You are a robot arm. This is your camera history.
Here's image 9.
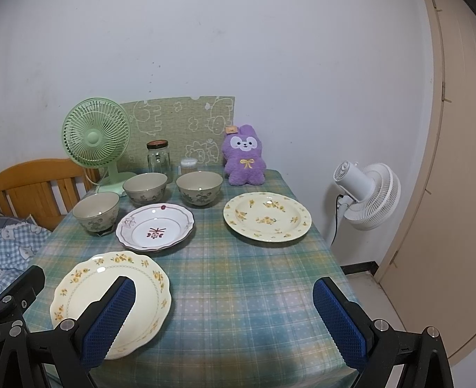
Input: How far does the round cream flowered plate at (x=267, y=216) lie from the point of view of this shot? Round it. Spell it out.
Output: Fifty-four centimetres.
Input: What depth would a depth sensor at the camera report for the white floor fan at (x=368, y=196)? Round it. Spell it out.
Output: Seventy-two centimetres.
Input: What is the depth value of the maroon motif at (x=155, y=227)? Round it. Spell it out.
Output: Forty-seven centimetres.
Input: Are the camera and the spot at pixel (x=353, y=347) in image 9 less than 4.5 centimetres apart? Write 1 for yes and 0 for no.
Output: 0
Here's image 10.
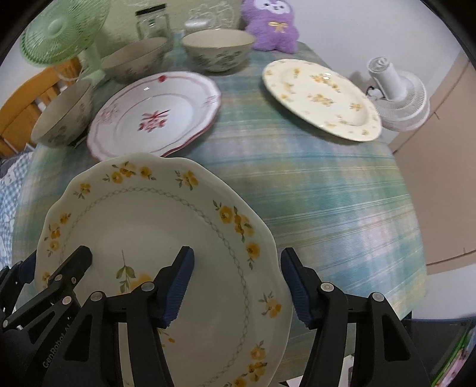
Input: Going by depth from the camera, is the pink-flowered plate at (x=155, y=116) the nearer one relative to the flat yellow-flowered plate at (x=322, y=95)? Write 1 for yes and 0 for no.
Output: 1
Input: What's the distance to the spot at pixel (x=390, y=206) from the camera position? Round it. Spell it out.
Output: Nineteen centimetres.
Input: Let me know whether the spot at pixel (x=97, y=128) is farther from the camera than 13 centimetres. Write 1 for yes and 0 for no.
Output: 1
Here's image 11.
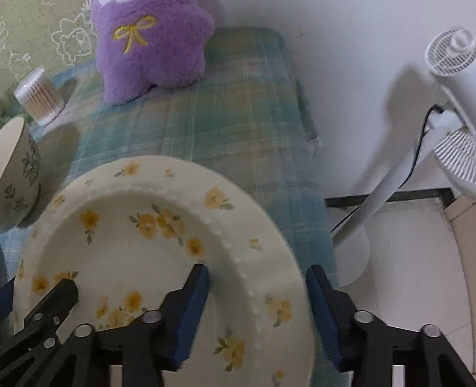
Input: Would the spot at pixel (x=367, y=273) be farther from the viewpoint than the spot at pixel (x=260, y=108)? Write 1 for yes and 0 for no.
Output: 1
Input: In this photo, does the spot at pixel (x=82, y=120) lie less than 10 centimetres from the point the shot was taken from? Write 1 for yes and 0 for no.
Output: 0
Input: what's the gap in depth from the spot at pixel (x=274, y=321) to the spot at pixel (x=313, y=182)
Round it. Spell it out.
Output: Seven centimetres.
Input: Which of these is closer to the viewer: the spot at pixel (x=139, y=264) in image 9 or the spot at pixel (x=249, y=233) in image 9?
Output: The spot at pixel (x=139, y=264) in image 9.
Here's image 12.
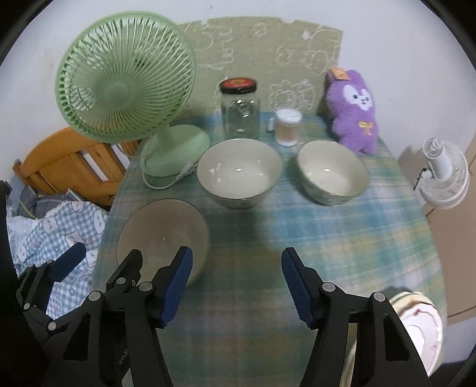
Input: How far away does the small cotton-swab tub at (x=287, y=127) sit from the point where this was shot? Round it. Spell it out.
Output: Thirty-four centimetres.
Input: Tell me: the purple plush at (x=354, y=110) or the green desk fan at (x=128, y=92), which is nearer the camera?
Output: The green desk fan.
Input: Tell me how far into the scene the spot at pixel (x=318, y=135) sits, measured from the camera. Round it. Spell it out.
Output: Forty-one centimetres.
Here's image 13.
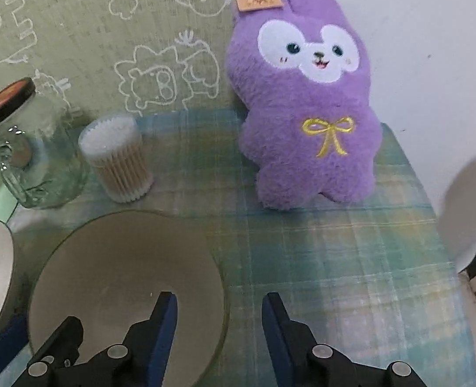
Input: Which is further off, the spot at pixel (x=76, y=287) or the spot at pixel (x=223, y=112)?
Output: The spot at pixel (x=223, y=112).
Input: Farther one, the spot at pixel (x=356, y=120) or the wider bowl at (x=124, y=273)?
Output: The spot at pixel (x=356, y=120).
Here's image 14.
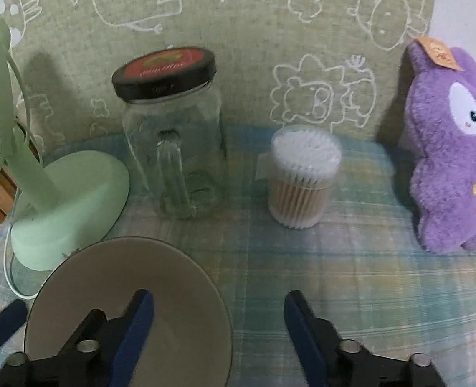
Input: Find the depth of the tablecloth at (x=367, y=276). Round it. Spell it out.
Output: Nineteen centimetres.
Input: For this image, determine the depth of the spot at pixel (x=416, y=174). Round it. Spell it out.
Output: Twenty-one centimetres.
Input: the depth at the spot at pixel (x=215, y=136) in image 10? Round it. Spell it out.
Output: Twenty-one centimetres.
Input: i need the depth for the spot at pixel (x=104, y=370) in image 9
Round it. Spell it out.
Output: Seventeen centimetres.
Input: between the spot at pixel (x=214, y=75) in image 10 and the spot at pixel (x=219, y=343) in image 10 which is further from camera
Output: The spot at pixel (x=214, y=75) in image 10.
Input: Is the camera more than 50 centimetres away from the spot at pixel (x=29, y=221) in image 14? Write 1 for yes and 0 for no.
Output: 0
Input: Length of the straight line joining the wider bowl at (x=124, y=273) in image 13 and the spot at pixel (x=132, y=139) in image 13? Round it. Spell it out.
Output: Twelve centimetres.
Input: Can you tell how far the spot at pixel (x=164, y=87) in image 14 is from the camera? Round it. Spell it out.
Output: Fourteen centimetres.
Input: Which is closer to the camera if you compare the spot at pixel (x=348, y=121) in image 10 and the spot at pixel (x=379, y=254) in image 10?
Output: The spot at pixel (x=379, y=254) in image 10.
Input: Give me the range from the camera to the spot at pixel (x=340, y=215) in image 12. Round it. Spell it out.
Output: Twenty-eight centimetres.
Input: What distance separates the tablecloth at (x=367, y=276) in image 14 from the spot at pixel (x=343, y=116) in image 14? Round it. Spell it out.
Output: Nineteen centimetres.
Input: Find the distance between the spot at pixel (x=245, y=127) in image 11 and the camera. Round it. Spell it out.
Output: Nineteen centimetres.
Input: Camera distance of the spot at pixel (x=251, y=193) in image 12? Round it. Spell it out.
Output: Thirty centimetres.
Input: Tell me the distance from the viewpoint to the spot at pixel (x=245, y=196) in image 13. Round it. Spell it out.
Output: Twenty-six centimetres.
